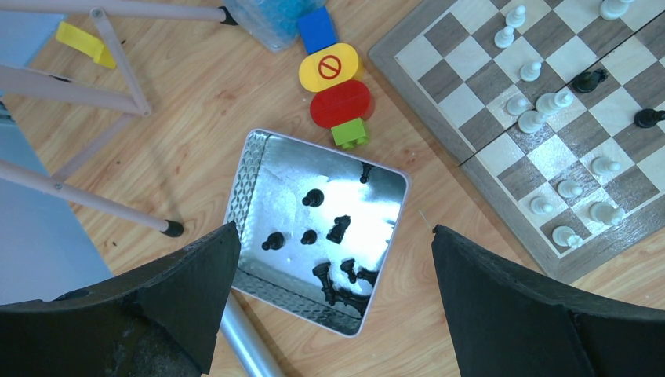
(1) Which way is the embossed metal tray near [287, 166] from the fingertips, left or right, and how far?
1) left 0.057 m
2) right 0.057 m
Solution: 1) left 0.057 m
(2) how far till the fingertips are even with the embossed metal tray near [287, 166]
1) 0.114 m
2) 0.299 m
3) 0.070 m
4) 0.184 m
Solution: 4) 0.184 m
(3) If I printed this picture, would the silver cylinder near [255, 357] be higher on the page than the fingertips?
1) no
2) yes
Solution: 1) no
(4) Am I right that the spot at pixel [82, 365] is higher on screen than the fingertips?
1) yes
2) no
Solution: 2) no
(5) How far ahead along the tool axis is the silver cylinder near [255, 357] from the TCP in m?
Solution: 0.013 m.
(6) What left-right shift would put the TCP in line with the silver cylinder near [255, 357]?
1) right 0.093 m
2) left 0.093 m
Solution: 2) left 0.093 m
